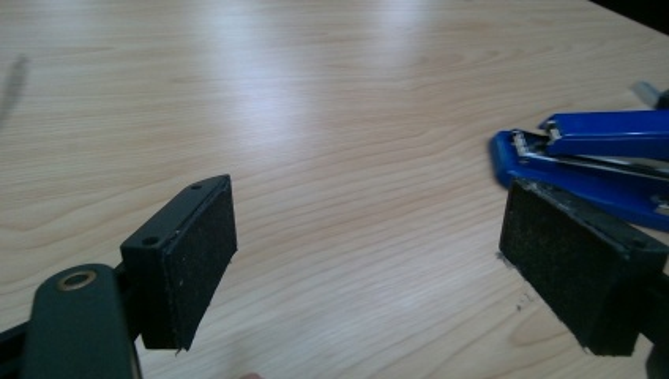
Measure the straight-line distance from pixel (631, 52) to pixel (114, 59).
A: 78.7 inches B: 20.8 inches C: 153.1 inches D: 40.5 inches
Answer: B
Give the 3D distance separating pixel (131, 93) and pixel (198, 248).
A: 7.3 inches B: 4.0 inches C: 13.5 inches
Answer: A
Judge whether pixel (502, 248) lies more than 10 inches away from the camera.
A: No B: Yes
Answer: A
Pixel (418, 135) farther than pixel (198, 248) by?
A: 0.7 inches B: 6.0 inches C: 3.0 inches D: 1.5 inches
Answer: B
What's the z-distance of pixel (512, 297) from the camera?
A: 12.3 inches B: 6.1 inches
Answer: B
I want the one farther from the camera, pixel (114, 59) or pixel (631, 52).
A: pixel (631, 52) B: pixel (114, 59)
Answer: A
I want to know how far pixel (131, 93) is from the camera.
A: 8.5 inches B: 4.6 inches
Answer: A
